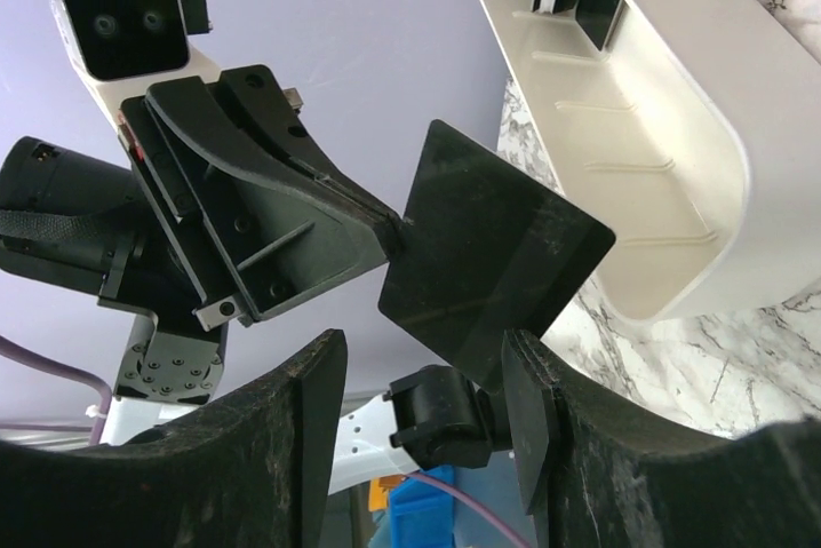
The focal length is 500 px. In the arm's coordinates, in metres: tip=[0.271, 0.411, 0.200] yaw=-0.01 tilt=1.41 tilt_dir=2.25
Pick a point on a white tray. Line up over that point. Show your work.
White tray: pixel (718, 152)
Going straight down, the gripper lands at: (489, 335)
Offset right in the picture ~ -0.078 m (measured parallel to the ground, though from here the point appears right of the landing spot)
Offset up in the picture ~ 0.084 m
Picture right, in the arm's axes = (cos(yaw), sin(yaw)) = (cos(-0.01), sin(-0.01)) = (1.000, -0.010)
Picture up, in the arm's axes = (-sin(yaw), cos(yaw)) = (0.010, 1.000)
Move = offset right * picture right + offset up * picture up = -0.078 * (1.000, -0.010) + 0.084 * (0.010, 1.000) = (-0.077, 0.085) m
Target = tip + move = (0.271, 0.411) + (-0.077, 0.085) = (0.194, 0.496) m
Distance to move = sqrt((-0.077)**2 + 0.085**2) = 0.115 m
Lined up before moving (within 0.02 m)? 0.115 >= 0.02, so no
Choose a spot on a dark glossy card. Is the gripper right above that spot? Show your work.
Dark glossy card: pixel (496, 261)
Going straight down, the gripper lands at: (489, 335)
Offset right in the picture ~ 0.009 m
Offset up in the picture ~ 0.023 m
Picture right, in the arm's axes = (cos(yaw), sin(yaw)) = (cos(-0.01), sin(-0.01)) = (1.000, -0.010)
Picture up, in the arm's axes = (-sin(yaw), cos(yaw)) = (0.010, 1.000)
Move = offset right * picture right + offset up * picture up = 0.009 * (1.000, -0.010) + 0.023 * (0.010, 1.000) = (0.009, 0.023) m
Target = tip + move = (0.271, 0.411) + (0.009, 0.023) = (0.280, 0.434) m
Distance to move = sqrt(0.009**2 + 0.023**2) = 0.025 m
Lined up (within 0.02 m)? 0.025 >= 0.02, so no
